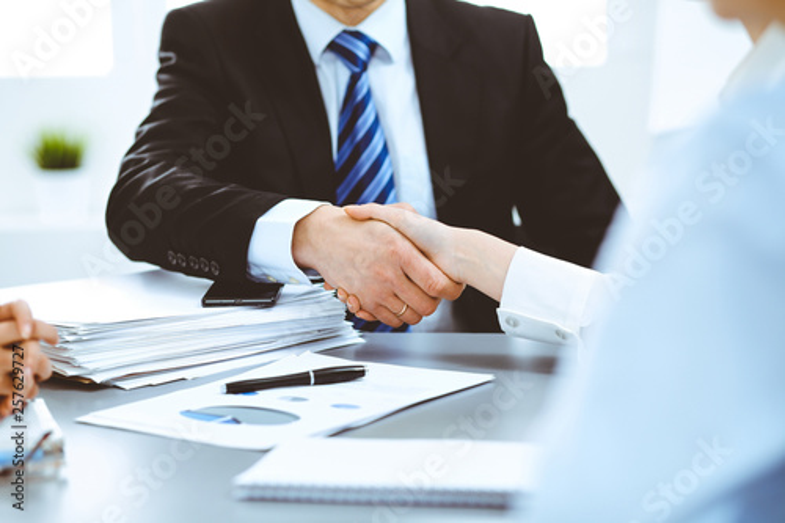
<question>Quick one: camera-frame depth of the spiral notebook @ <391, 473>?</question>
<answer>35.4 inches</answer>
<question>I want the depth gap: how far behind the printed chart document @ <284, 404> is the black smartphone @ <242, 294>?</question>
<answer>9.7 inches</answer>
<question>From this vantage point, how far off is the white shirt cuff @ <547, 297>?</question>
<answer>49.6 inches</answer>
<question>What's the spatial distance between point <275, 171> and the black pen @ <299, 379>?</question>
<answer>22.8 inches</answer>
